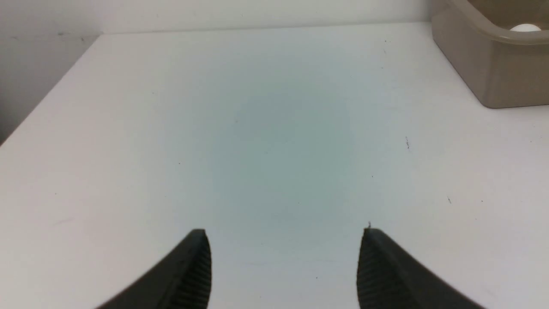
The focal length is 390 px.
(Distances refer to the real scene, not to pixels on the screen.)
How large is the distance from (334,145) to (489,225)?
0.452ft

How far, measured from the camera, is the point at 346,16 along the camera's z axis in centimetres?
53.4

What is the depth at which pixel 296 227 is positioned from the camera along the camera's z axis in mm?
284

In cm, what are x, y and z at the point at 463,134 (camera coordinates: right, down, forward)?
(17.1, -2.2, 35.6)

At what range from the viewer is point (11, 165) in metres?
0.351

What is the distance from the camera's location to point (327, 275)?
254 millimetres

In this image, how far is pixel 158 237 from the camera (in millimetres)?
282

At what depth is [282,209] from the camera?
298mm

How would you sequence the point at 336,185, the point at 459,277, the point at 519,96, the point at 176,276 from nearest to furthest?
the point at 176,276
the point at 459,277
the point at 336,185
the point at 519,96

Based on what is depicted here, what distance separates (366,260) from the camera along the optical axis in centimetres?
10.9

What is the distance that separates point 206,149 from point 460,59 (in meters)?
0.284

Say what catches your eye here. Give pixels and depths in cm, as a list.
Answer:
- bin [493,73]: 34.6 cm

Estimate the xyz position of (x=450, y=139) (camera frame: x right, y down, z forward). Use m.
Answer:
(0.158, -0.018, 0.352)

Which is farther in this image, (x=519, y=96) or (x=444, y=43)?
(x=444, y=43)

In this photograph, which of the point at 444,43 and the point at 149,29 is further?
the point at 149,29

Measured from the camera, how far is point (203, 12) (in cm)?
53.6

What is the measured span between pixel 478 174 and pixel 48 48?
0.594 meters

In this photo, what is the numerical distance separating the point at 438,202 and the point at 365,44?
27.0cm
